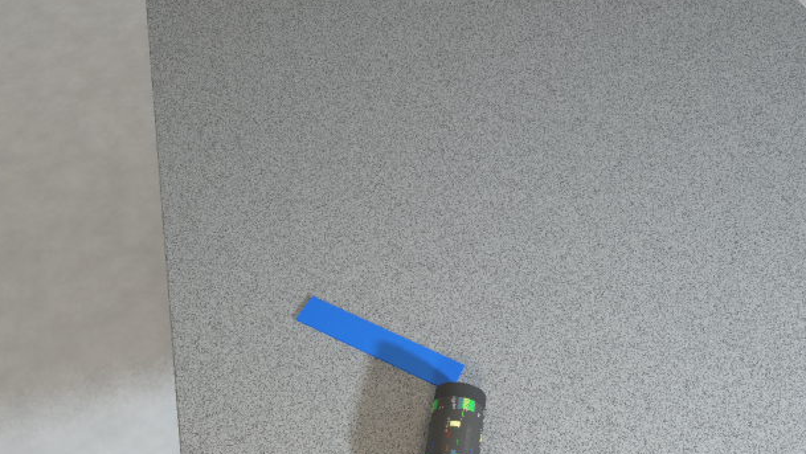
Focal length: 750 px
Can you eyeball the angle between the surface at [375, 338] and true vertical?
approx. 90°
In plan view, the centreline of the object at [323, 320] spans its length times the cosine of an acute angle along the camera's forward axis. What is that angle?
approx. 60°
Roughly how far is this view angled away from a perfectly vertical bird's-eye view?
approx. 40°
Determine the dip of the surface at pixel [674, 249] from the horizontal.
approx. 0°
